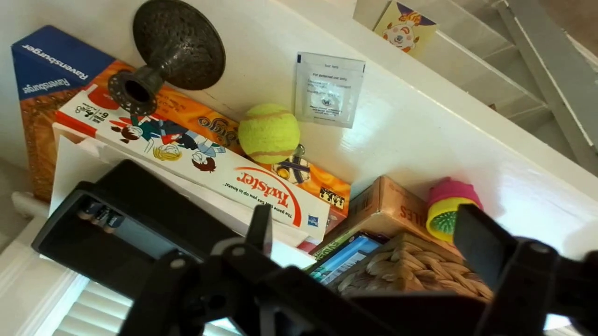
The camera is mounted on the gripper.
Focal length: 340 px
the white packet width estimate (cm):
6
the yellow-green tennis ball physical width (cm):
6
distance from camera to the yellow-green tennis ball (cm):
32
